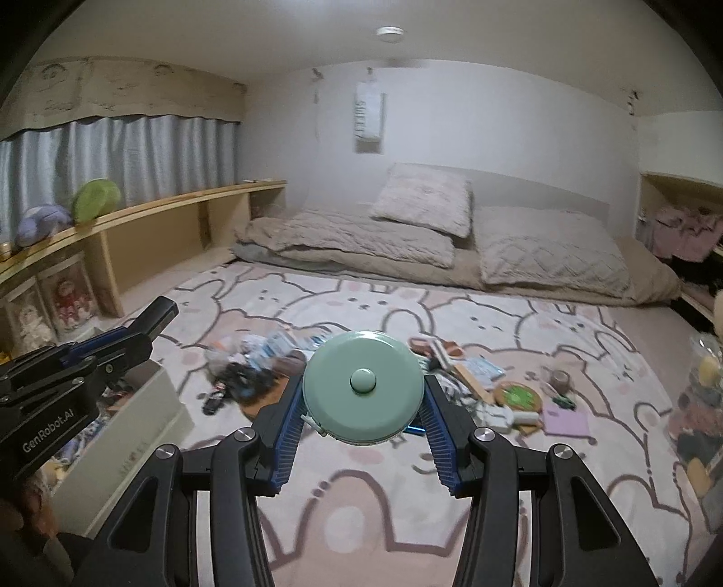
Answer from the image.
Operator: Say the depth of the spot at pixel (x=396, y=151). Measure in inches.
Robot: It's about 45.1 inches away.
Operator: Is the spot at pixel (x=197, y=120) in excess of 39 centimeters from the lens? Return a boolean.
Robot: True
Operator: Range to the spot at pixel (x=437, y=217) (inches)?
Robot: Around 38.9 inches.
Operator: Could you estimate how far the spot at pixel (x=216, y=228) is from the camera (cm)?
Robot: Looks like 114.5 centimeters.
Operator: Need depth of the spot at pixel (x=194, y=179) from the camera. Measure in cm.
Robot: Maybe 104.0 centimeters.
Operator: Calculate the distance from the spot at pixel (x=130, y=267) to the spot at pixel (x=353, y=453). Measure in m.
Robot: Around 1.008 meters, point to point.
